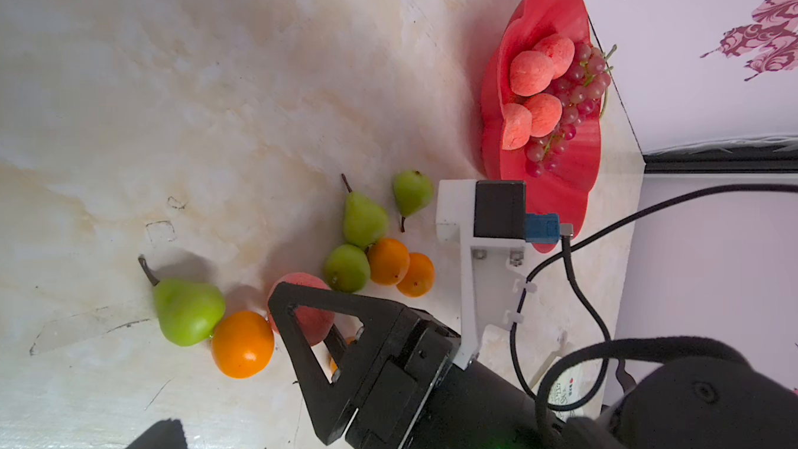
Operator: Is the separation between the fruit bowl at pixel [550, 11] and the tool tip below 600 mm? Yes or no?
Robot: yes
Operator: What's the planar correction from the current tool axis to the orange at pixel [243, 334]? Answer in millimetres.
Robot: left 64 mm, down 56 mm
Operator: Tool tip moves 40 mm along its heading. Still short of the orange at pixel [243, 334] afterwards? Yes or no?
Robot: yes
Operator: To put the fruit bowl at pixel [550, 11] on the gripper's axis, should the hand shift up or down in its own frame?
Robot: up
